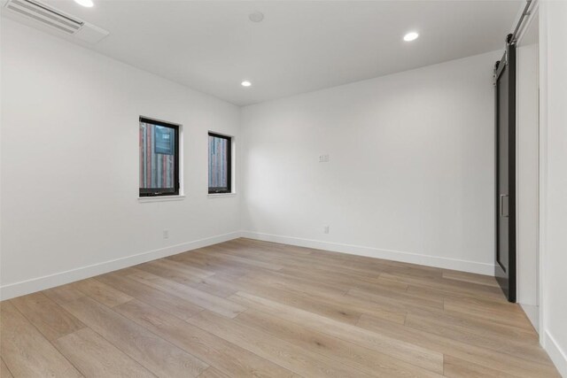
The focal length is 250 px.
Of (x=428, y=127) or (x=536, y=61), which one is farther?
(x=428, y=127)

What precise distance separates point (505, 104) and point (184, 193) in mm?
4195

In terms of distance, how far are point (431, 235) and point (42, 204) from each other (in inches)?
180

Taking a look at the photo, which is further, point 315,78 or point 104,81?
point 315,78

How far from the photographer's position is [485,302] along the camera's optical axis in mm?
2305

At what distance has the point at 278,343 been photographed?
1.72 metres

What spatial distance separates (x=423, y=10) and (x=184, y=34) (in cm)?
233

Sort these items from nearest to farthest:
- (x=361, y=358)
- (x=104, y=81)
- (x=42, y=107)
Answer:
(x=361, y=358)
(x=42, y=107)
(x=104, y=81)

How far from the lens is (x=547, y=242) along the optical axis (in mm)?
1634

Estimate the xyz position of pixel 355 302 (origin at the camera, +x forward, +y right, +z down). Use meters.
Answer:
(2.33, 0.67, 1.06)

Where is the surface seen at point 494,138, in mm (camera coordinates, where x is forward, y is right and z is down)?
(2949, 2501, -598)

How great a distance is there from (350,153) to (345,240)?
1383mm

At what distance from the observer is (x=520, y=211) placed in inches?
87.7

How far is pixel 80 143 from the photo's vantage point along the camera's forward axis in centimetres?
287

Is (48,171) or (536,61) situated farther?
(48,171)

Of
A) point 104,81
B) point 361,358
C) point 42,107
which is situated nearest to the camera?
point 361,358

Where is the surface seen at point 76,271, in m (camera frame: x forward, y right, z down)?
(2.82, -2.34, 0.93)

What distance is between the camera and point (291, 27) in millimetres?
2506

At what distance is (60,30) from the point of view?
2551 millimetres

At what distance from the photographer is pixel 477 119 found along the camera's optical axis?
120 inches

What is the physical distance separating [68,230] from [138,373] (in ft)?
7.02

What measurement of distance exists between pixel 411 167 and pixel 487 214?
40.1 inches

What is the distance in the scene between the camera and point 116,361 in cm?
154
